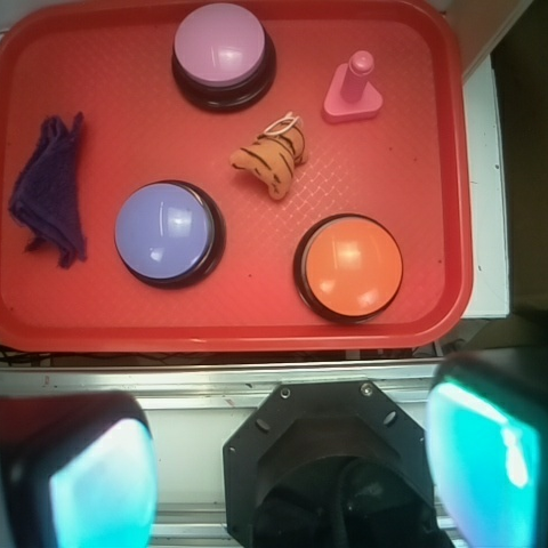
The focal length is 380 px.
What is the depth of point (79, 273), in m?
0.301
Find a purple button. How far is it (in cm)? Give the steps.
Location: (169, 231)
Edges: (115, 233), (215, 233)
Span in the image = 215 - 115 = 100 px
True span ≈ 7.4 cm
Distance from the camera = focal length · true span / span in the image = 380 · 7.4 / 100 = 28.1 cm
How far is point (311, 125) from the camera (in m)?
0.311
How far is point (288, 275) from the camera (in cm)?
30.2
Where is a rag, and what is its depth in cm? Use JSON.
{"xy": [50, 187], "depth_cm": 27.6}
